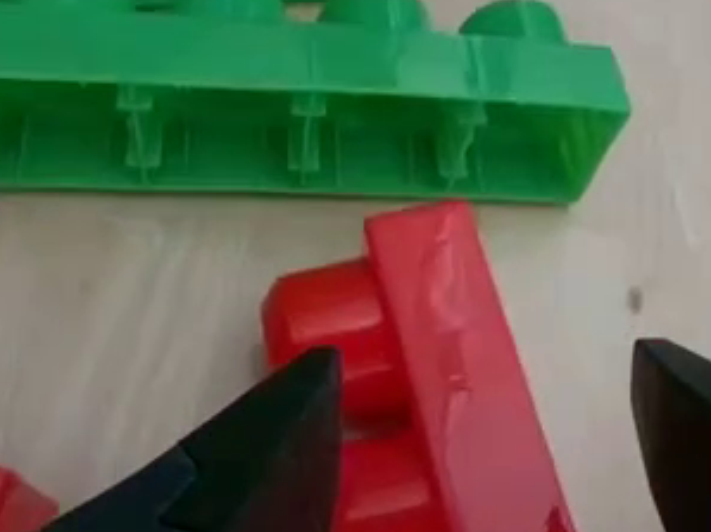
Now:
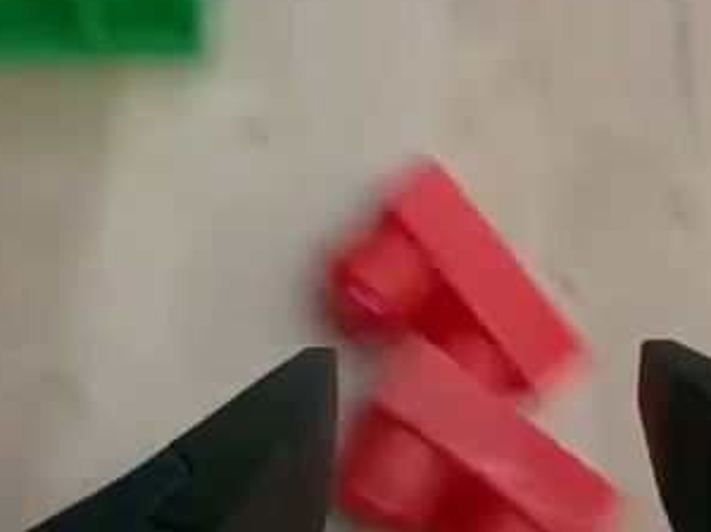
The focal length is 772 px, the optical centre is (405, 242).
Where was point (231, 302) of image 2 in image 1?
out of view
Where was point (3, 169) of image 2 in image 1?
hidden
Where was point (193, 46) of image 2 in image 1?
[565, 192]
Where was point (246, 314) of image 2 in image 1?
out of view
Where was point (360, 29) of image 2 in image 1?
out of view
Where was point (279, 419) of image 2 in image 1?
on the gripper
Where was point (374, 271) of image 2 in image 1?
out of view
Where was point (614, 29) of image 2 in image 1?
out of view
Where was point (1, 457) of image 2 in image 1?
out of view
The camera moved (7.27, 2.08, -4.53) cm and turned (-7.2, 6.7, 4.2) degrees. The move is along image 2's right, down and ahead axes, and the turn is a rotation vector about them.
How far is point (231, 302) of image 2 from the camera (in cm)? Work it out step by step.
In image 1: out of view, so can't triangulate
Depth by eye: about 19.7 cm
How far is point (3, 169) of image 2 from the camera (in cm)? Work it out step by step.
In image 1: hidden, so can't triangulate
Depth by eye: about 19.3 cm
